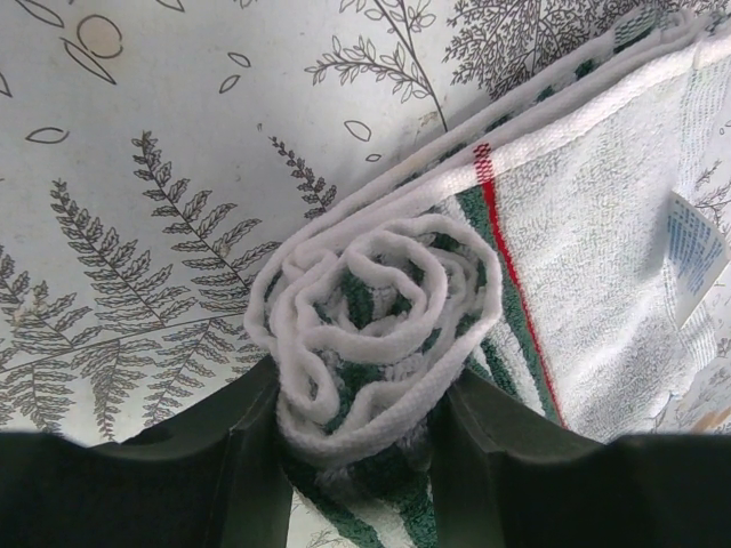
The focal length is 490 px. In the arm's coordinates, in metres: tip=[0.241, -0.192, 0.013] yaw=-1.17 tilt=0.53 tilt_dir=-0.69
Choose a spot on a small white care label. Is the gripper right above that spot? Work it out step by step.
Small white care label: at (698, 254)
Spot straight below the gripper: (345, 318)
Gap right in the image ≈ 0.126 m
Gap up in the image ≈ 0.006 m
Image right, in the arm's axes = (cos(yaw), sin(yaw)) = (cos(-1.17), sin(-1.17)) = (0.390, -0.921)
Image up, in the arm's axes = (-sin(yaw), cos(yaw)) = (0.921, 0.390)
Move = gap right × image right + gap up × image up = 0.126 × (0.390, -0.921) + 0.006 × (0.921, 0.390) = (0.055, -0.114) m
Goal = tip + move = (0.241, -0.192) + (0.055, -0.114) = (0.296, -0.306) m
Distance to move = √(0.055² + (-0.114)²) = 0.127 m
Lined up (within 0.02 m)? 0.127 ≥ 0.02, so no
